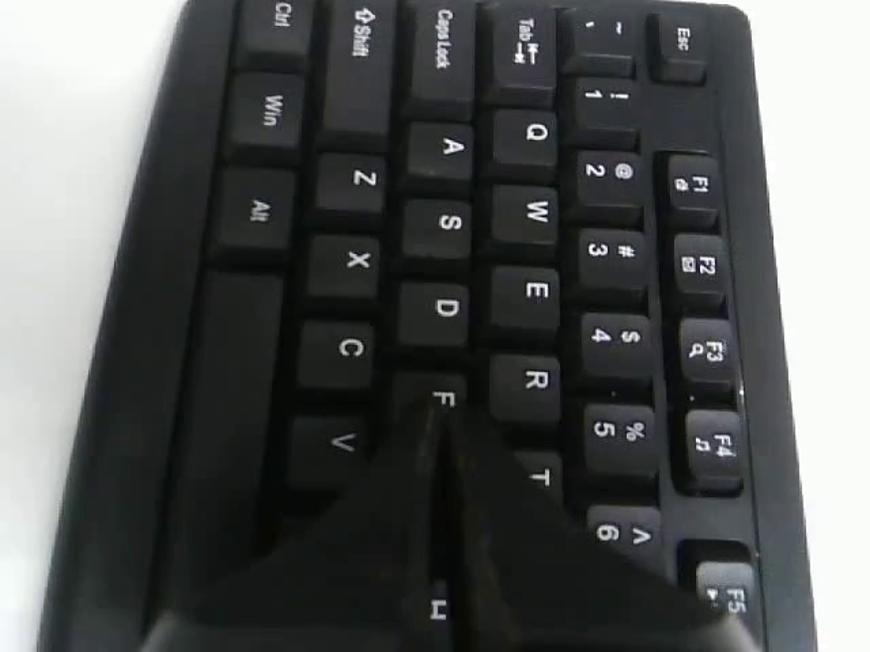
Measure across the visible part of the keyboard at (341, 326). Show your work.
True span ≈ 14.3 cm
Endpoints: (102, 326), (780, 326)
Span in pixels = 780 − 102 = 678 px
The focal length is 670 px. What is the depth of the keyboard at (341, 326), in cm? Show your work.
Depth = focal length × true span / span in pixels = 670 × 14.3 / 678 = 14.1 cm
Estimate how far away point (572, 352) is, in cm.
13.8
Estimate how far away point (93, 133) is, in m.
0.162
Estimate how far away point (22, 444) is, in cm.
14.1
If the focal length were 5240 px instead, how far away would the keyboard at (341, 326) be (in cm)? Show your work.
Depth = focal length × true span / span in pixels = 5240 × 14.3 / 678 = 110.5 cm
